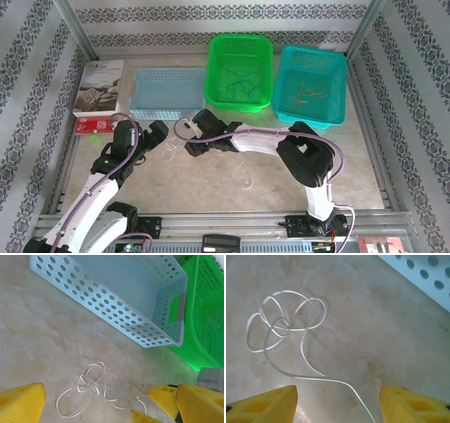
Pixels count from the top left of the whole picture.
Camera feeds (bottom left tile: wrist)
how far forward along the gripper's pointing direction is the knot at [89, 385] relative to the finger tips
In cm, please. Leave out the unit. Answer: 10.1
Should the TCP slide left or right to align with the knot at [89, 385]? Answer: left
